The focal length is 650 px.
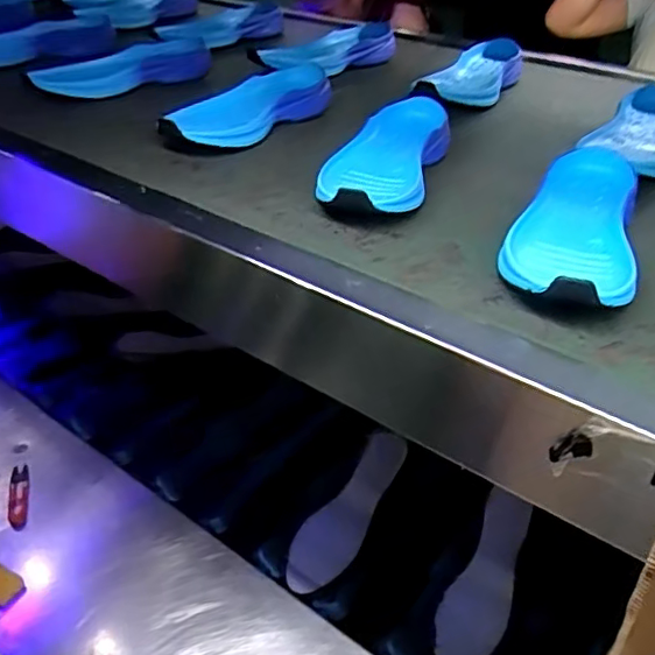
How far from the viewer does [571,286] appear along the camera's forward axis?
1.370 ft

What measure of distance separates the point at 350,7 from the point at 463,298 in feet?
4.88

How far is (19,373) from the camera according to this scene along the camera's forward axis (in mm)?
1203

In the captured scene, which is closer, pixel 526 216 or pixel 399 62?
pixel 526 216

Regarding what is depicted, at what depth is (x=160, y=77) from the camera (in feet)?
2.92

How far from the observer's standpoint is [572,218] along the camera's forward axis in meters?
0.54

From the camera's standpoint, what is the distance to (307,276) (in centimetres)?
46.9

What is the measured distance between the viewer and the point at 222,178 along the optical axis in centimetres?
64.4

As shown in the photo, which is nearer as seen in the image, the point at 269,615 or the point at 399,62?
the point at 269,615

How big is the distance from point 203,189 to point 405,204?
20.2 cm

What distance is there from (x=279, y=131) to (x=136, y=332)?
0.45 meters

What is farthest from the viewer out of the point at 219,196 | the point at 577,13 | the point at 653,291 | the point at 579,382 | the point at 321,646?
the point at 577,13

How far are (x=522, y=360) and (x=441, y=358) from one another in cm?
53.9

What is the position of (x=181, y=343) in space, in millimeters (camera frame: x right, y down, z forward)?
(-235, 25, 1047)

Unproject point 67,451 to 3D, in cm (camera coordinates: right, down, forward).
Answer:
(-37.4, 17.8, 93.3)

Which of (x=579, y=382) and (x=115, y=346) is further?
(x=115, y=346)

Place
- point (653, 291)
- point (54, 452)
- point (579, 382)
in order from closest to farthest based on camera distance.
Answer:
point (579, 382)
point (653, 291)
point (54, 452)

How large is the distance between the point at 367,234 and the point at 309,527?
17.31 inches

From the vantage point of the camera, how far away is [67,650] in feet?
2.25

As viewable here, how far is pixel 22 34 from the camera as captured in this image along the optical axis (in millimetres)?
1018

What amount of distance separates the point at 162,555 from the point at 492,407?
19.33 inches

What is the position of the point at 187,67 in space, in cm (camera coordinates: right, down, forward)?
(-19.4, -36.0, 89.8)

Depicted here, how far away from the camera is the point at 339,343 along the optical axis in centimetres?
96.2
